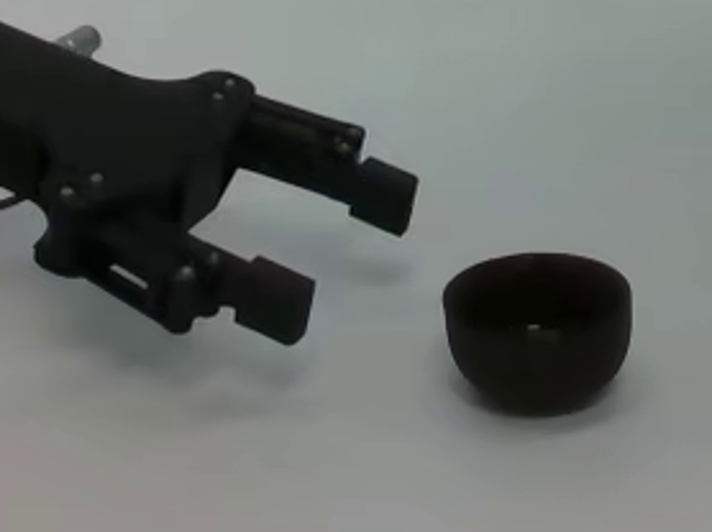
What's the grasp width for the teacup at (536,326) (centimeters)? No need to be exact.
5 cm

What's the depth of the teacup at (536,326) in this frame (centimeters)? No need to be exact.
43 cm

